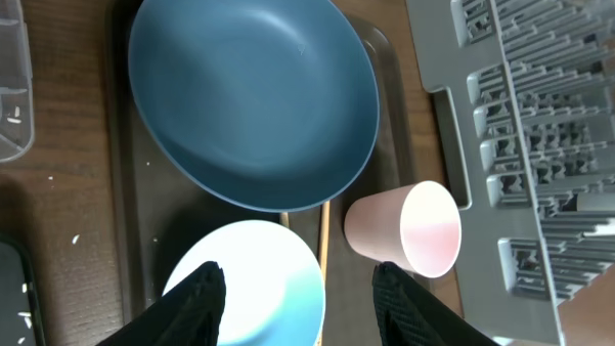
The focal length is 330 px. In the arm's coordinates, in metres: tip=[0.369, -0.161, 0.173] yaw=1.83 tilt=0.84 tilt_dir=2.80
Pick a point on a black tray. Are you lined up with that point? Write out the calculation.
Black tray: pixel (168, 212)
Where the gripper would land if lowered vertically: (165, 249)
Offset right in the image ≈ 0.000 m
Offset up in the image ≈ 0.027 m
Image right, in the arm's axes = (cos(yaw), sin(yaw)) = (cos(1.83), sin(1.83)) = (-0.256, 0.967)
Image up, in the arm's axes = (-sin(yaw), cos(yaw)) = (-0.967, -0.256)
Move = offset right * image right + offset up * image up = 0.000 * (-0.256, 0.967) + 0.027 * (-0.967, -0.256) = (-0.026, -0.007) m
New position = tip + move = (0.369, -0.161) + (-0.026, -0.007) = (0.343, -0.168) m
Distance to move = sqrt((-0.026)^2 + (-0.007)^2) = 0.027 m
Lined up (within 0.02 m)? 0.027 >= 0.02, so no
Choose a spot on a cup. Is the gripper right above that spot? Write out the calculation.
Cup: pixel (398, 229)
Where the gripper would land if lowered vertically: (165, 249)
Offset right in the image ≈ 0.148 m
Offset up in the image ≈ 0.017 m
Image right, in the arm's axes = (cos(yaw), sin(yaw)) = (cos(1.83), sin(1.83)) = (-0.256, 0.967)
Image up, in the arm's axes = (-sin(yaw), cos(yaw)) = (-0.967, -0.256)
Move = offset right * image right + offset up * image up = 0.148 * (-0.256, 0.967) + 0.017 * (-0.967, -0.256) = (-0.054, 0.139) m
New position = tip + move = (0.369, -0.161) + (-0.054, 0.139) = (0.315, -0.022) m
Distance to move = sqrt((-0.054)^2 + 0.139^2) = 0.149 m
Lined up (within 0.02 m)? 0.149 >= 0.02, so no
